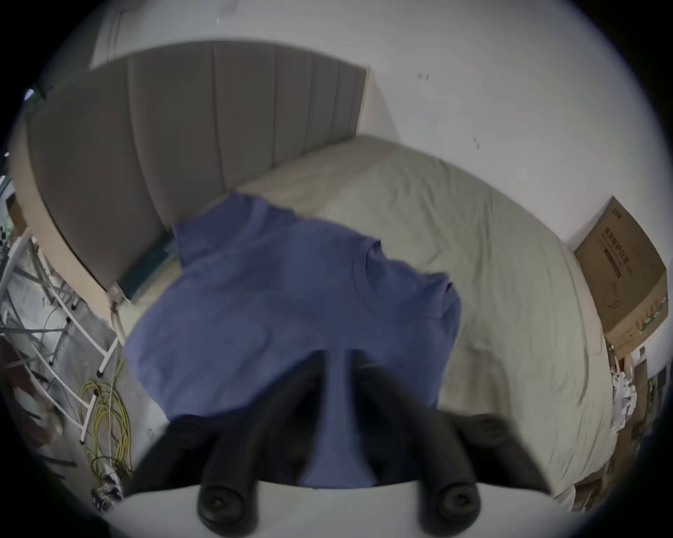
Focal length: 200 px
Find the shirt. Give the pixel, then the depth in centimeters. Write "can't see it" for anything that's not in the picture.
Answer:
(277, 291), 23 centimeters
